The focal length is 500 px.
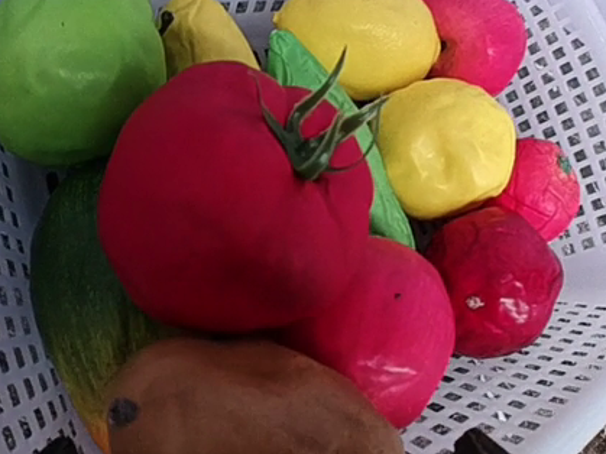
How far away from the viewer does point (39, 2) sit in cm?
13.6

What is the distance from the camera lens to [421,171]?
0.22 m

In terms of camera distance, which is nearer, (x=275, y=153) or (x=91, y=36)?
(x=275, y=153)

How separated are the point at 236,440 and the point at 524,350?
0.590 ft

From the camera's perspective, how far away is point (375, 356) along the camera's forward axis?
0.15m

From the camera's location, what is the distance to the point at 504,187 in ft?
0.74

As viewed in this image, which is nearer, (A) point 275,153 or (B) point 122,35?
(A) point 275,153

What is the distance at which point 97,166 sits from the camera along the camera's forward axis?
162 millimetres

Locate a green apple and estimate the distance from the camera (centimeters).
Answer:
(68, 57), 13.6 centimeters

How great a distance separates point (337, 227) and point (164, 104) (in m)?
0.05

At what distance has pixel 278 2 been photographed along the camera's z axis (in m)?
0.24

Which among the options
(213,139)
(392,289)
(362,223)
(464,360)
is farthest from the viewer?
(464,360)

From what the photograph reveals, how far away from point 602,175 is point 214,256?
254 mm

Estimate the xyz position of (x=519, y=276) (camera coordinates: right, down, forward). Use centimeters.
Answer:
(9.1, 2.1, 19.5)

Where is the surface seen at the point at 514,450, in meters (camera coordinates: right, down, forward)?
(0.076, 0.079, 0.154)

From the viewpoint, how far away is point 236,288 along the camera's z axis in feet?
0.36

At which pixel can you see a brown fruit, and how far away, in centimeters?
[249, 447], 9.5 centimeters

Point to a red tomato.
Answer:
[227,201]

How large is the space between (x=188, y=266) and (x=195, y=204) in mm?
14

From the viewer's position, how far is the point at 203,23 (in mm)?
187
